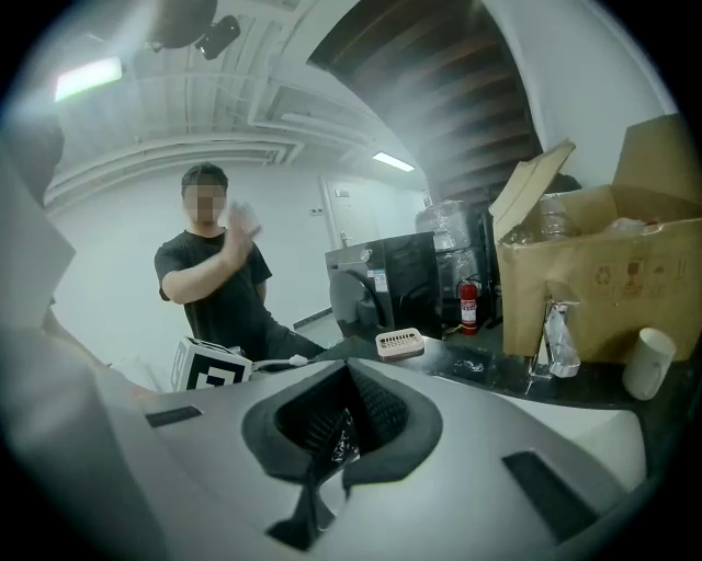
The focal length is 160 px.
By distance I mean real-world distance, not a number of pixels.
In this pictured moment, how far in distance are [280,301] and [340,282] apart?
1.211m

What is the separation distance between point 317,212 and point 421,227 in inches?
58.36

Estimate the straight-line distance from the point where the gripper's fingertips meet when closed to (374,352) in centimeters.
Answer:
35.6

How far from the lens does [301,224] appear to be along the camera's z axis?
2.111 metres

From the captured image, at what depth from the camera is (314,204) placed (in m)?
2.238

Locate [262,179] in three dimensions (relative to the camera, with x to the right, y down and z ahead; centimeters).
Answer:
(-107.3, -121.2, 177.3)

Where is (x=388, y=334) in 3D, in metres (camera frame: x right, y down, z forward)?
(0.119, 0.174, 0.460)

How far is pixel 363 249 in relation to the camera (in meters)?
0.818

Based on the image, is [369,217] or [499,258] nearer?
[499,258]

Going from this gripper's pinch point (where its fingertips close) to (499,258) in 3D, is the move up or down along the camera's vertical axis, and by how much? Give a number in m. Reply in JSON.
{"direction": "up", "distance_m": 0.090}

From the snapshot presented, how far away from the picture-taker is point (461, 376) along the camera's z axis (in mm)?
258

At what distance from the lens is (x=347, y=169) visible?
262.6cm

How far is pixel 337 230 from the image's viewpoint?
2468 millimetres

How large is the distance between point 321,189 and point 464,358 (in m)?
2.589

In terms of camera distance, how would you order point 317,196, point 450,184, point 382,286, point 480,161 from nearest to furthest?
point 382,286 → point 480,161 → point 450,184 → point 317,196

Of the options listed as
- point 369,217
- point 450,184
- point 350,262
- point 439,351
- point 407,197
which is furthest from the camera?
point 407,197

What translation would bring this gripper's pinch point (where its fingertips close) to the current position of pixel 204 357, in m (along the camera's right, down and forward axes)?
(-0.129, 0.025, 0.011)

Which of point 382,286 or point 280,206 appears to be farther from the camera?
point 280,206

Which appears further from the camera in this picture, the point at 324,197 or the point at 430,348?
the point at 324,197

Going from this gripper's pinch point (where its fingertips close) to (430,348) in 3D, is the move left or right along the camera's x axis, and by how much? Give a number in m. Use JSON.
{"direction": "right", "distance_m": 0.214}

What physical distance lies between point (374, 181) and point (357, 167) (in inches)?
20.54

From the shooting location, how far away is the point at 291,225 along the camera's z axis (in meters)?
2.022

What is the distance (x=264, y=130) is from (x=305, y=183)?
91.3cm

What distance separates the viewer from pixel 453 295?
1.253m

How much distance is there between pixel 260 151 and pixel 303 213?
0.953m

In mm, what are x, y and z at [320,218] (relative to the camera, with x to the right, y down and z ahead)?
(-393, -820, 2296)

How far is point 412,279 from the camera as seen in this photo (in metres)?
0.866
